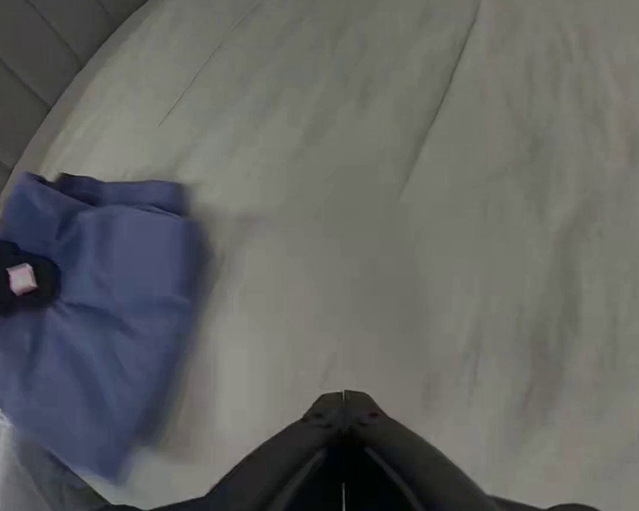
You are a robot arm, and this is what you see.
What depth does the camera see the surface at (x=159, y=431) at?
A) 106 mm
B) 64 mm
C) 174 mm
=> C
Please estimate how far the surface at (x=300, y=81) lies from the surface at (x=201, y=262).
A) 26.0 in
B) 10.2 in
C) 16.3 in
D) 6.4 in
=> D
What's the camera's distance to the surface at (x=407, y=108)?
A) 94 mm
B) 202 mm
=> B
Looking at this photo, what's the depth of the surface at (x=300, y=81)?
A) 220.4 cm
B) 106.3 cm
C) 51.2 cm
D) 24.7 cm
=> D
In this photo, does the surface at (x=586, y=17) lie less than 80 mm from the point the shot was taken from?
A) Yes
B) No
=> B
